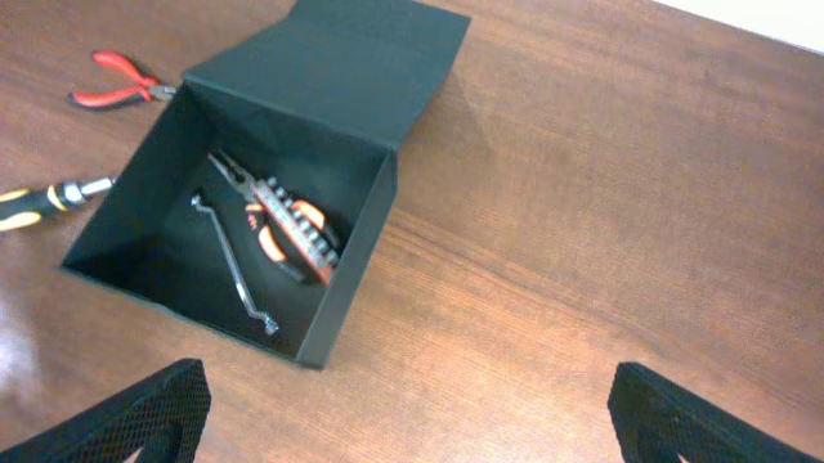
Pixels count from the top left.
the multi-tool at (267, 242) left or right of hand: Left.
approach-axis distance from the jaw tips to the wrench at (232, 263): 10.3 in.
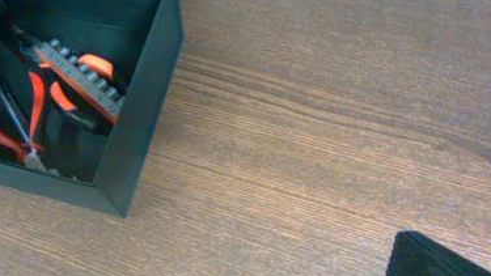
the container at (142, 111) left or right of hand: Left.
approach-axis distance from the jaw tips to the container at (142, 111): 8.8 in.
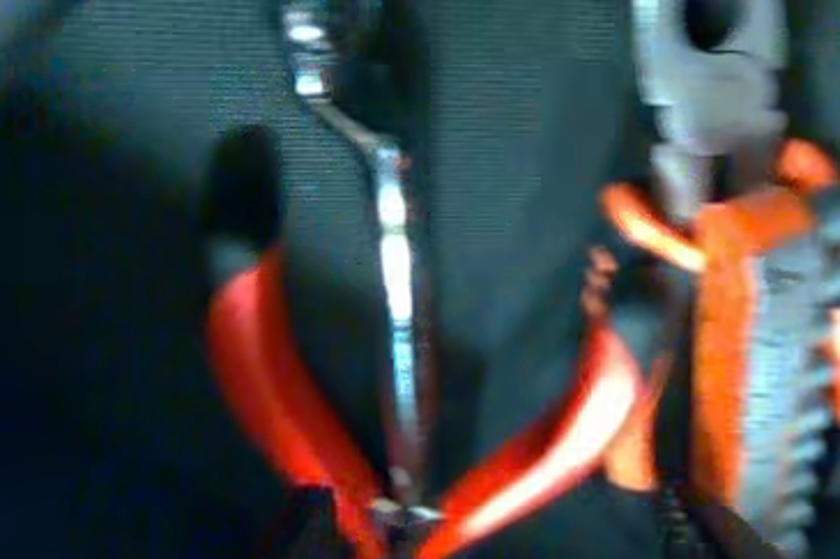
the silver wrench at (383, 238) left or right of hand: Left.
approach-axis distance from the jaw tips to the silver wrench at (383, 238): 1.7 in.
